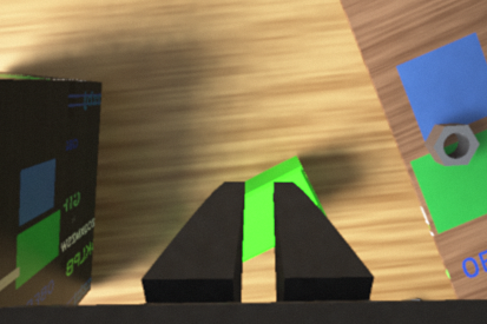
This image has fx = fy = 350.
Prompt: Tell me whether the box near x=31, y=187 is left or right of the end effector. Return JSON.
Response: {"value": "left"}

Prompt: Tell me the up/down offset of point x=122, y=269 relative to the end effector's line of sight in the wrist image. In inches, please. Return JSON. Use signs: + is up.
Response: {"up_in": -3.2}

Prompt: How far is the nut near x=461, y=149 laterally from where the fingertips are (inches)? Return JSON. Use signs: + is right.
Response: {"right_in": 3.9}

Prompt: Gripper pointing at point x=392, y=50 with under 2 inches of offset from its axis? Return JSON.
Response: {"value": false}

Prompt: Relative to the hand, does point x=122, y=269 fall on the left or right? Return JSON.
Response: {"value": "left"}

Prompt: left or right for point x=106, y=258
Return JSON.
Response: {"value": "left"}

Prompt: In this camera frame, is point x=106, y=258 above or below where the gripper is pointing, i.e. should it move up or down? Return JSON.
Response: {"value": "down"}

